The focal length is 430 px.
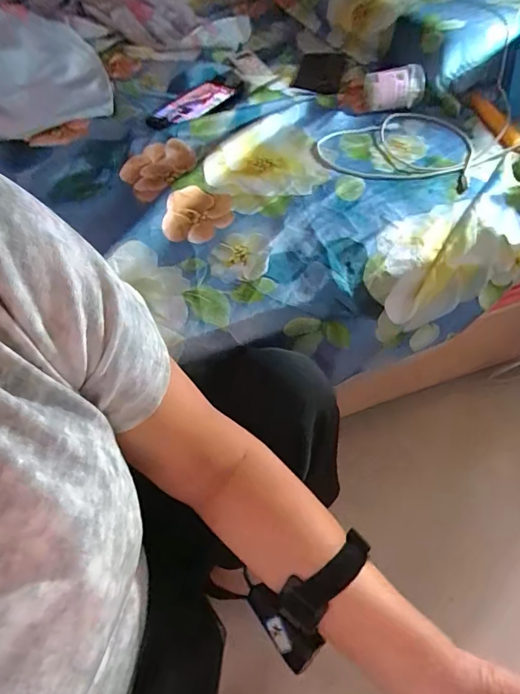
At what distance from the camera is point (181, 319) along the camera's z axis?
45.8 cm

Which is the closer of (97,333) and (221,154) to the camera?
(97,333)

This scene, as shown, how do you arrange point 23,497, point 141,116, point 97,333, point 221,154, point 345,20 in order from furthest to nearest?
point 345,20
point 141,116
point 221,154
point 97,333
point 23,497

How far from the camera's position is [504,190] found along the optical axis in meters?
0.524

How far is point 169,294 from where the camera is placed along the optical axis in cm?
47.4

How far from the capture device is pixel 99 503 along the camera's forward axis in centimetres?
21.7

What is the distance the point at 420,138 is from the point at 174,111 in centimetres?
37.7

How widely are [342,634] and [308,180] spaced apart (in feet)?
1.673

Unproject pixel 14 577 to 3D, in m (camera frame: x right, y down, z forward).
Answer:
(-0.107, 0.101, 0.190)

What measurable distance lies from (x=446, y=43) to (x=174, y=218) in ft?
1.726

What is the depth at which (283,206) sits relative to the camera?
0.550 metres

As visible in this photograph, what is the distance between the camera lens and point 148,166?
0.617 metres

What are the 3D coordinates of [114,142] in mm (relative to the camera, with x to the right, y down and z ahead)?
(-217, -306, 650)

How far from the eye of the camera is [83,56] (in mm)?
798

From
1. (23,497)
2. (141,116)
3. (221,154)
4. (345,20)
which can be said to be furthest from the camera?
(345,20)

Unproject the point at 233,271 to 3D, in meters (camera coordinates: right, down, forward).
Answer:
(-0.030, -0.085, 0.489)

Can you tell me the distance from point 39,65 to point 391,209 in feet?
2.228

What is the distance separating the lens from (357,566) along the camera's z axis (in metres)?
0.341

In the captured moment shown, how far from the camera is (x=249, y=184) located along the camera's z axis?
1.913 ft

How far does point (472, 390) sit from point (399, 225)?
1.680 feet

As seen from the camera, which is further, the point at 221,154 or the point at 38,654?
the point at 221,154

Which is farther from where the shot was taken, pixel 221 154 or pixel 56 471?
pixel 221 154

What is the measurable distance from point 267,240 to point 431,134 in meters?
0.347
